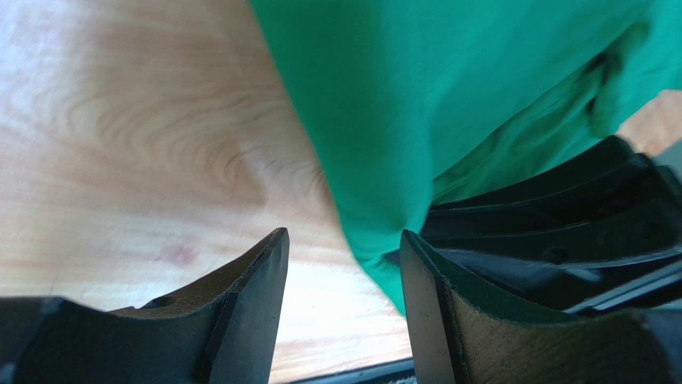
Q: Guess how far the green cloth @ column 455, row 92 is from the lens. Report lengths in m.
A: About 0.18 m
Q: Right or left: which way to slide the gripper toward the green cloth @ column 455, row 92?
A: Right
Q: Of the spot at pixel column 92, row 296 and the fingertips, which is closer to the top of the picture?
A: The fingertips
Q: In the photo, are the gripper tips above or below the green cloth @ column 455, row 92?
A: Below
